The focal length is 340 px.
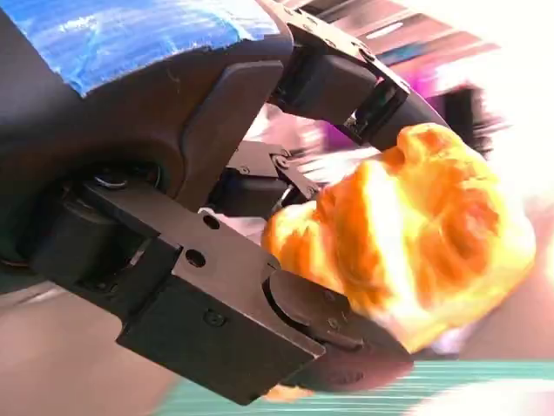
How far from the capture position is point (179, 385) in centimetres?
38.6

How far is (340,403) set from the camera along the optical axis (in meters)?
0.328

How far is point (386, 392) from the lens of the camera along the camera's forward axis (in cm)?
33.4

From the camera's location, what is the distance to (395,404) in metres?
0.318

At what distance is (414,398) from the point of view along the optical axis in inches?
12.65

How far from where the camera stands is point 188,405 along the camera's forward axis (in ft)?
1.151
